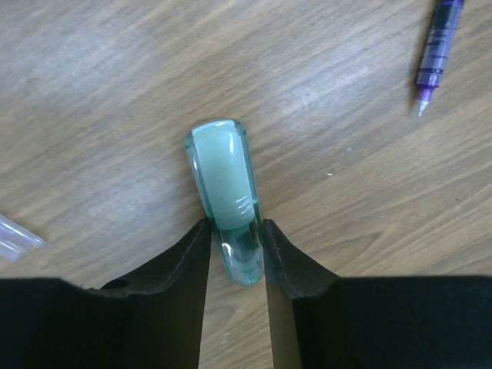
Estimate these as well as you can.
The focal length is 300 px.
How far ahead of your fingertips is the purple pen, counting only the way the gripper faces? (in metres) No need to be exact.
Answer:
That'd be 0.05 m.
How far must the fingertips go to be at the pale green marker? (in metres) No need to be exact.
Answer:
0.03 m.
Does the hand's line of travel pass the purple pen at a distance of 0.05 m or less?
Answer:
No
